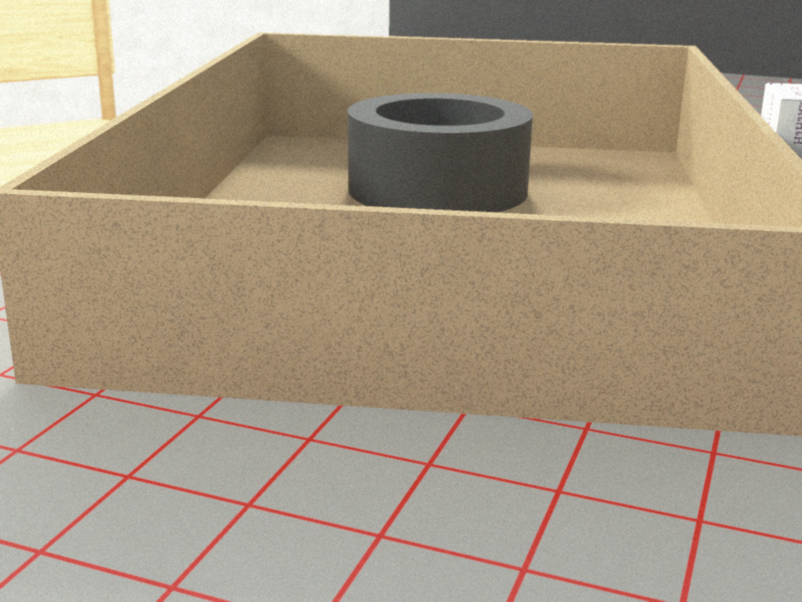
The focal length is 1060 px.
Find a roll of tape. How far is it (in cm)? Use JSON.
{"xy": [439, 153], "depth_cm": 57.6}
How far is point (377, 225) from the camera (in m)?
0.361
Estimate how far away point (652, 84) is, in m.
0.719
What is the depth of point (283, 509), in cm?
32.6
